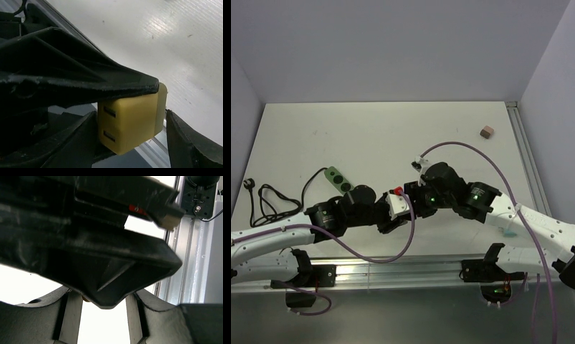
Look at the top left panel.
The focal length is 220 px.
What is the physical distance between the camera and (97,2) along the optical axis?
1.256 ft

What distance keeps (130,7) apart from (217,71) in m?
0.166

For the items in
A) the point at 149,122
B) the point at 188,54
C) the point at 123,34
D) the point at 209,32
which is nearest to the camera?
the point at 149,122

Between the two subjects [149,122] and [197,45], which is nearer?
[149,122]

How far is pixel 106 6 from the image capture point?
0.371 m

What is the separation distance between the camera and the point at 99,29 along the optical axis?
391mm

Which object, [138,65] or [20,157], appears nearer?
[20,157]

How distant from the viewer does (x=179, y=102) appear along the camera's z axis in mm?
306

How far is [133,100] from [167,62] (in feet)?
0.645

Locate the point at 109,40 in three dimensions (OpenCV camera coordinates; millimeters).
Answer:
(-2, -75, 377)

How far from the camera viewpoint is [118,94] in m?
0.125

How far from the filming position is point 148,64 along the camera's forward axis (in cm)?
33.1

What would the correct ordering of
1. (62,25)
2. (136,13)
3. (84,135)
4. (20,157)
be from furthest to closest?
(62,25) > (136,13) > (84,135) > (20,157)

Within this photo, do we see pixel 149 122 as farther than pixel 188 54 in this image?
No

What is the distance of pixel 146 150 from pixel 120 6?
0.243m

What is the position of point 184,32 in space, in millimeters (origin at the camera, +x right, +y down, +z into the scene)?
(99, -71, 284)

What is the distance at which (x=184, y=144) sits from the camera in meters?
0.083

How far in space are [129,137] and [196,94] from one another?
18.5cm

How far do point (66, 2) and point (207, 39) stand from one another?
294mm

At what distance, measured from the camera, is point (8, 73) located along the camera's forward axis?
4.55 inches

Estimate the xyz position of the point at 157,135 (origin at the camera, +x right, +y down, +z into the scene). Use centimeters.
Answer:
(7.5, 8.4, 34.0)

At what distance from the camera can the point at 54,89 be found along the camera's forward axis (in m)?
0.107
